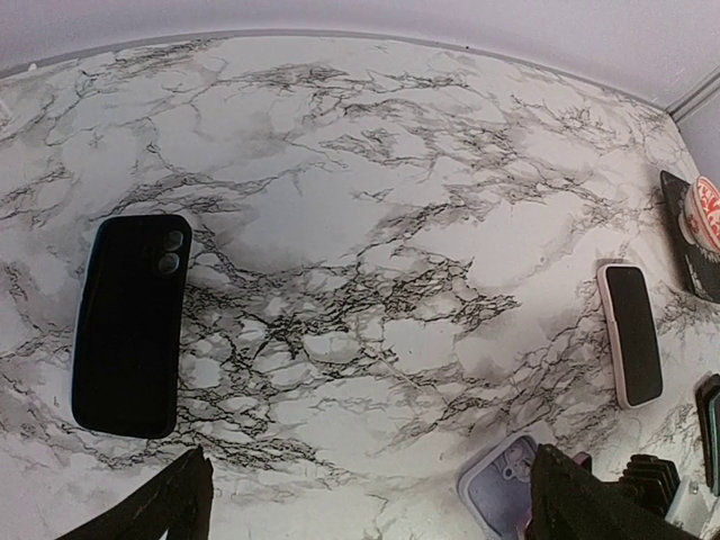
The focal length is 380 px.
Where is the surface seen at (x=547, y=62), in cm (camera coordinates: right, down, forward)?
(27.2, -32.4, 46.5)

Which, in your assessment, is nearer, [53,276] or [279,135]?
[53,276]

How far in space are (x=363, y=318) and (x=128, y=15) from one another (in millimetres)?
411

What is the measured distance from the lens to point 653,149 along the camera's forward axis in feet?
1.546

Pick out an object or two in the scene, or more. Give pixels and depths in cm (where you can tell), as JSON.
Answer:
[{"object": "red-and-white disc", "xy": [703, 215]}, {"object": "pale-rimmed phone", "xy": [630, 350], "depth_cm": 31.3}, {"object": "black phone", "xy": [129, 326], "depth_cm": 21.4}, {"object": "phone case", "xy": [503, 495], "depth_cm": 25.4}]

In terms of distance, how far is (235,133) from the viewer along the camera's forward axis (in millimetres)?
298

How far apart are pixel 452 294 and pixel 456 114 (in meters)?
0.197

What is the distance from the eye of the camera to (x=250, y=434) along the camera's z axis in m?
0.231

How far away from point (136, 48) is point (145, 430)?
0.373 metres

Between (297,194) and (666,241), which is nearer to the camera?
(297,194)

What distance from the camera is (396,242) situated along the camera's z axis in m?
0.300

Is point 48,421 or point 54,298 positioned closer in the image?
point 48,421

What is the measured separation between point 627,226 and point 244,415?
45.3 centimetres

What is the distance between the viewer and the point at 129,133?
275mm

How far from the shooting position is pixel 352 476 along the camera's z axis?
237 millimetres

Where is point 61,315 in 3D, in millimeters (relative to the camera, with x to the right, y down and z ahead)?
(-228, 28, 219)

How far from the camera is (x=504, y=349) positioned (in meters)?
0.294

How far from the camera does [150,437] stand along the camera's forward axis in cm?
19.7
